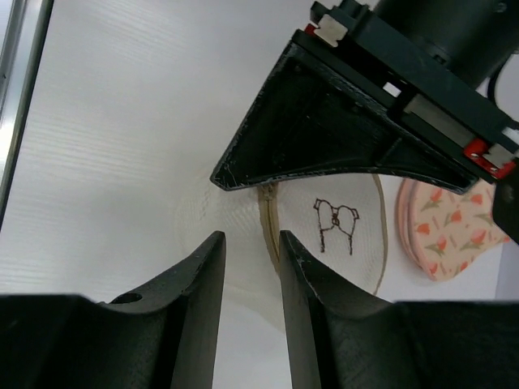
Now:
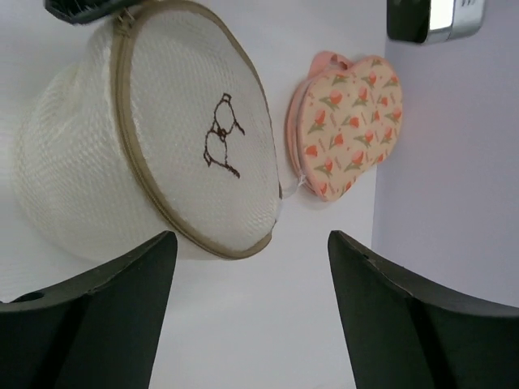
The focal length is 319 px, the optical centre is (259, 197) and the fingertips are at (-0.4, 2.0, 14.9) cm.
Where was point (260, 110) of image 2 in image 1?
[373, 201]
